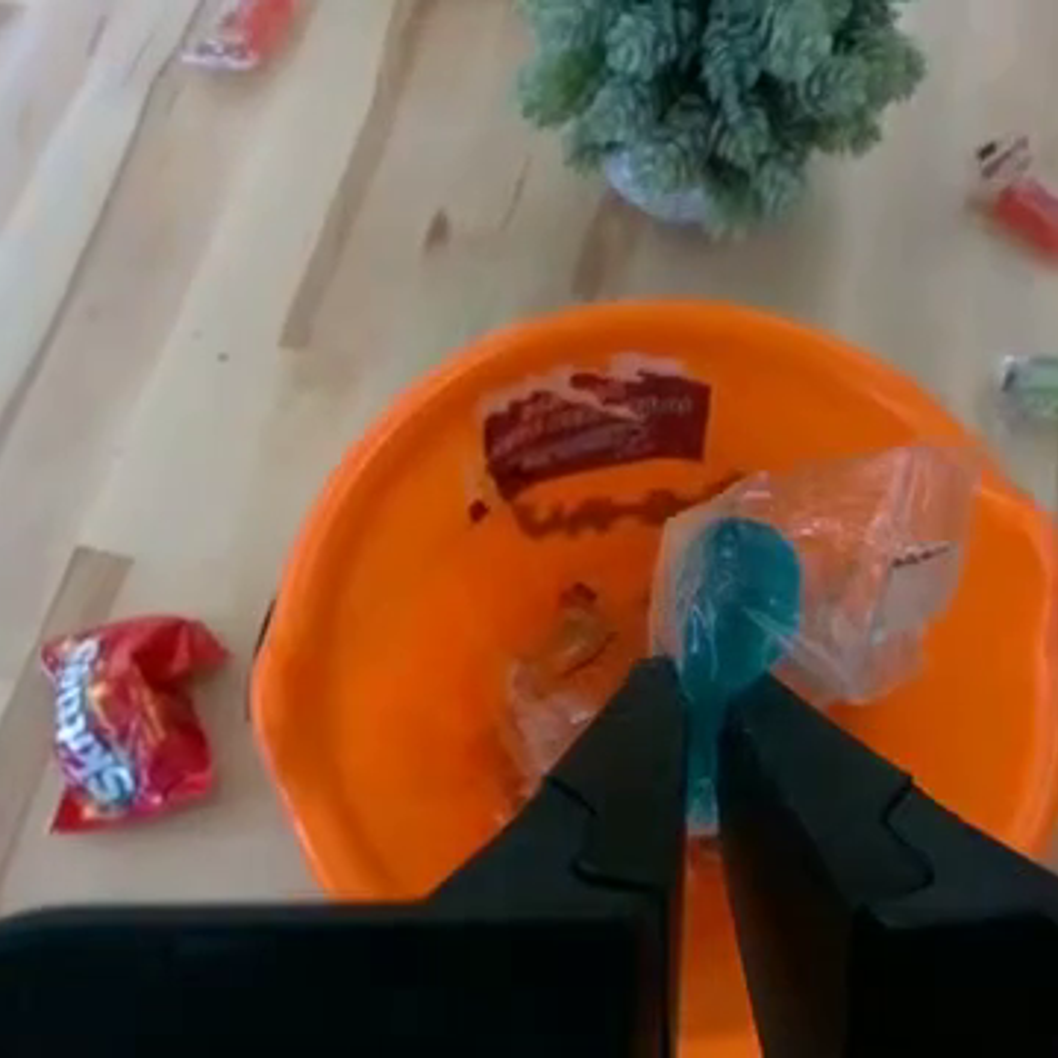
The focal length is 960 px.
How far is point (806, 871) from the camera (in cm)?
6.9
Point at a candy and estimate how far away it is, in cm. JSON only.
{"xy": [119, 665], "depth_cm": 30.2}
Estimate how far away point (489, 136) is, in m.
0.415
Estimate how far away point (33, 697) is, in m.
0.327
